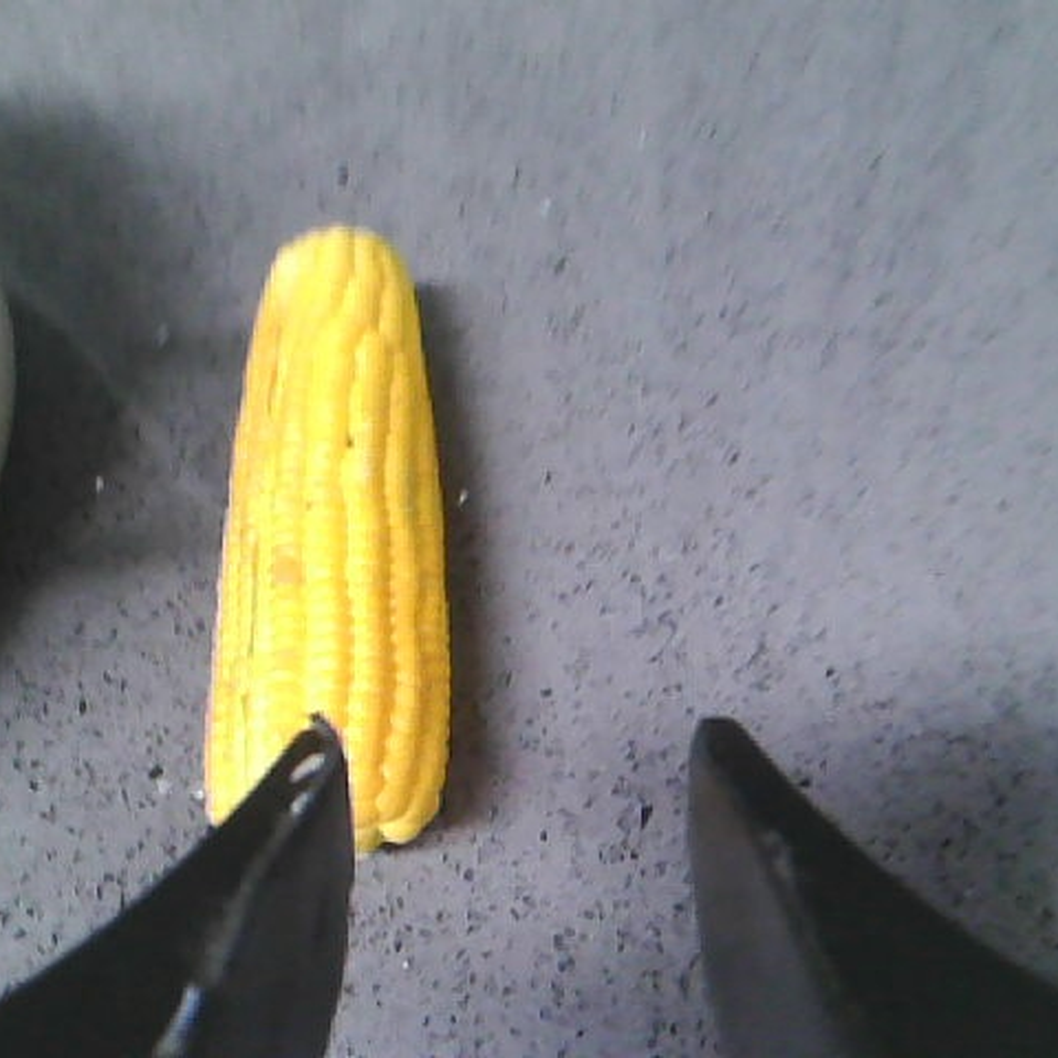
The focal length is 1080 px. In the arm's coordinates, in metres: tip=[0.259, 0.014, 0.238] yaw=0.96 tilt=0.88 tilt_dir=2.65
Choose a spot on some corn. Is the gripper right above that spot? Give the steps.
Corn: pixel (331, 627)
Spot straight below the gripper: (612, 947)
Offset right in the picture ≈ -0.048 m
Offset up in the picture ≈ 0.057 m
Picture right, in the arm's axes = (cos(yaw), sin(yaw)) = (cos(0.96), sin(0.96)) = (0.574, 0.819)
Picture up, in the arm's axes = (-sin(yaw), cos(yaw)) = (-0.819, 0.574)
Move = offset right × picture right + offset up × picture up = -0.048 × (0.574, 0.819) + 0.057 × (-0.819, 0.574) = (-0.074, -0.007) m
Goal = tip + move = (0.259, 0.014) + (-0.074, -0.007) = (0.185, 0.007) m
Length of the move = √((-0.074)² + (-0.007)²) = 0.074 m
Lined up (within 0.02 m)? 0.074 ≥ 0.02, so no
